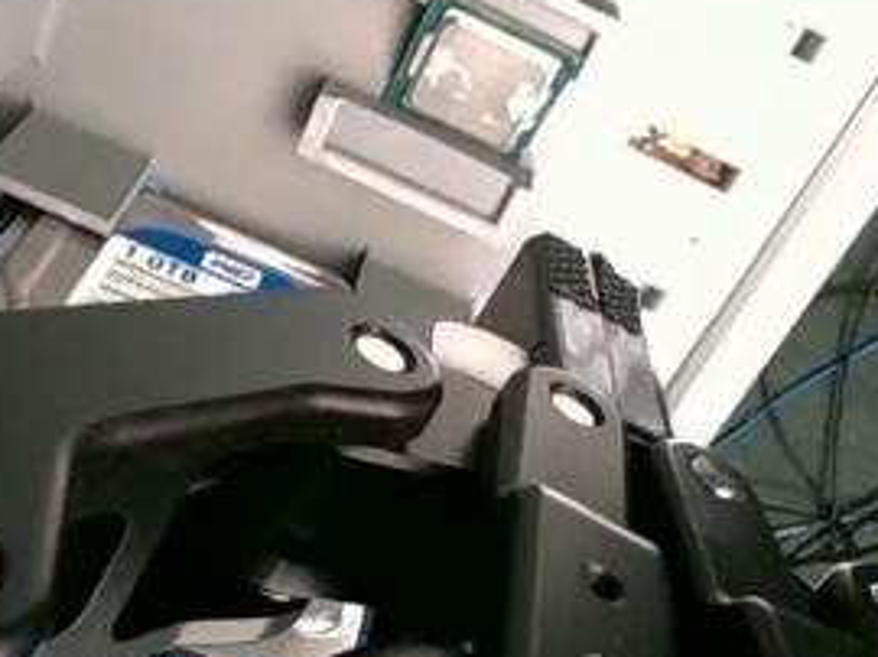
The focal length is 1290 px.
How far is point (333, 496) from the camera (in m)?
0.11
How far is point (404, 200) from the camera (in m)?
0.33
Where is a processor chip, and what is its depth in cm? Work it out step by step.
Pixel: (479, 76)
Endpoints: (411, 46), (548, 106)
Size in pixels = sqrt((548 - 411)^2 + (106 - 46)^2) = 150 px
Actual size: about 3.6 cm
Depth = focal length * actual size / size in pixels = 1290 * 3.6 / 150 = 31.0 cm
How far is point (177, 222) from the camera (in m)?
0.33
